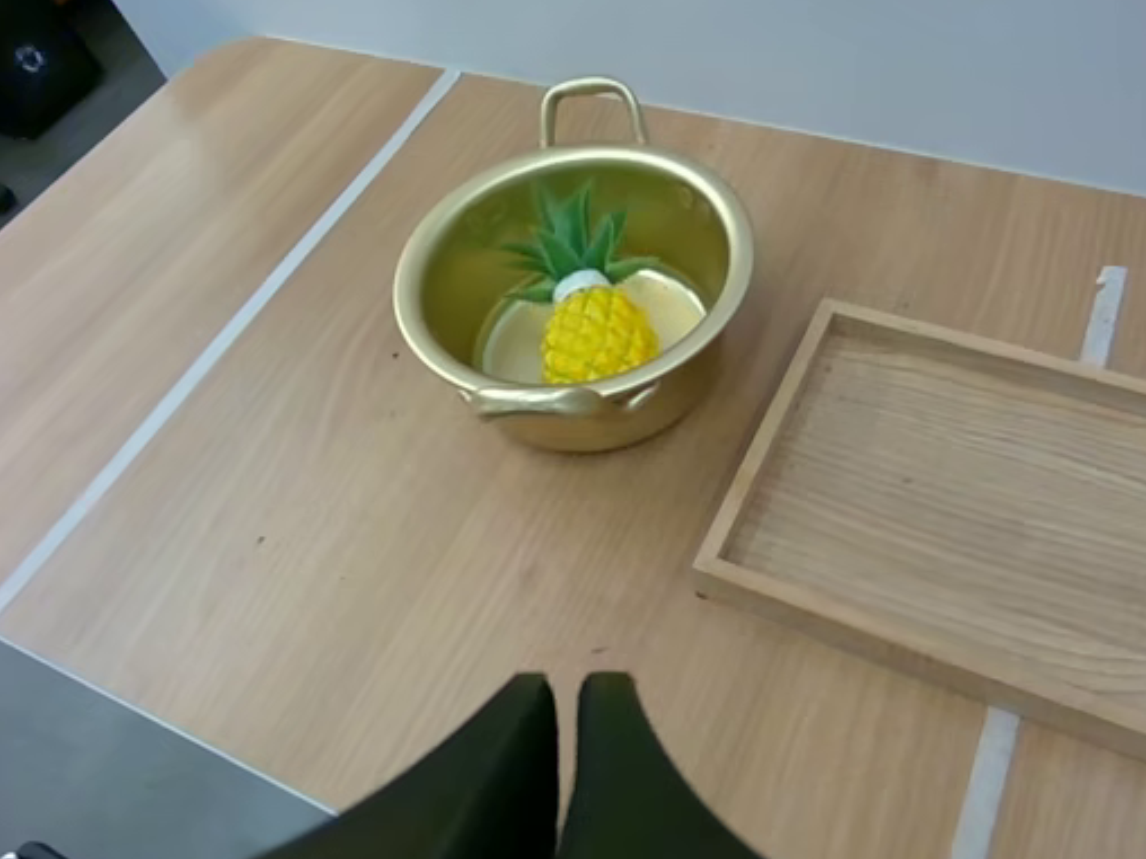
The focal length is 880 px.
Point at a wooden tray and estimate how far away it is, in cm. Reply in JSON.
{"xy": [1122, 560], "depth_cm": 36.0}
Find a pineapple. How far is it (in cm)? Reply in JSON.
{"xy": [601, 334], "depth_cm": 39.7}
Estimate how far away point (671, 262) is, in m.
0.457
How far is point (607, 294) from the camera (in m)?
0.415
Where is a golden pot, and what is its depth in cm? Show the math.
Location: (686, 217)
Opposite edges: (477, 176), (699, 397)
Apparent span = sqrt((699 - 477)^2 + (397 - 176)^2) = 313 px
Actual span: about 16.0 cm
Depth = focal length * actual span / apparent span = 880 * 16.0 / 313 = 45.0 cm
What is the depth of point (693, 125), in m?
0.559
